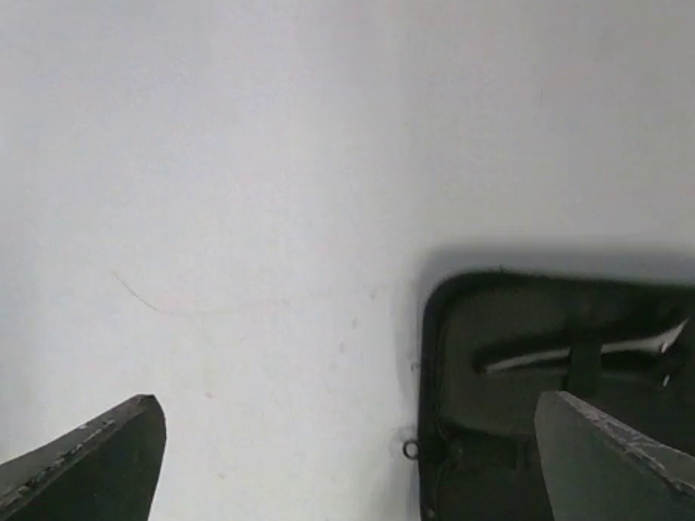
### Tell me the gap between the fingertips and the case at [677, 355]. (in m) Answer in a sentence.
The distance separating the case at [677, 355] from the fingertips is 0.265 meters.

